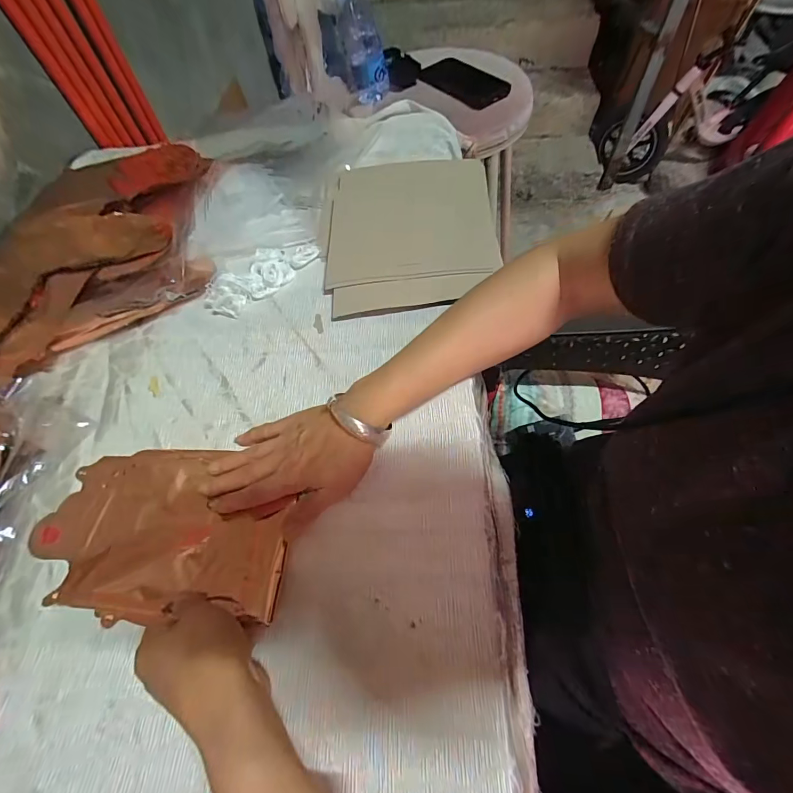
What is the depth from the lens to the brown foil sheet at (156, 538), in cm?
33.8
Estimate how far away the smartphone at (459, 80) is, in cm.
67.7
